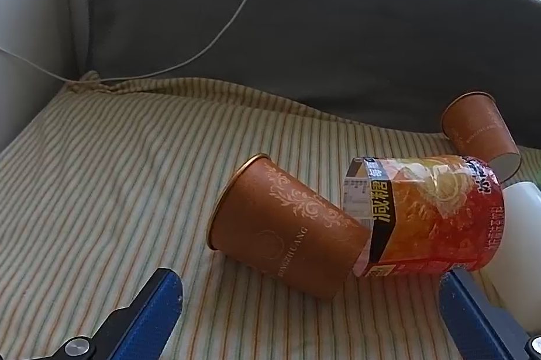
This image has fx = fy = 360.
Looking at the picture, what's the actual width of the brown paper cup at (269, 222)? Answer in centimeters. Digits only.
5.5
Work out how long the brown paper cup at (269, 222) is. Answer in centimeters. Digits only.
8.3
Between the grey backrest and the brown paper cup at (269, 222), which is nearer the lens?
brown paper cup
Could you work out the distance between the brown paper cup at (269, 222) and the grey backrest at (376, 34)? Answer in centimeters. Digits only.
28.2
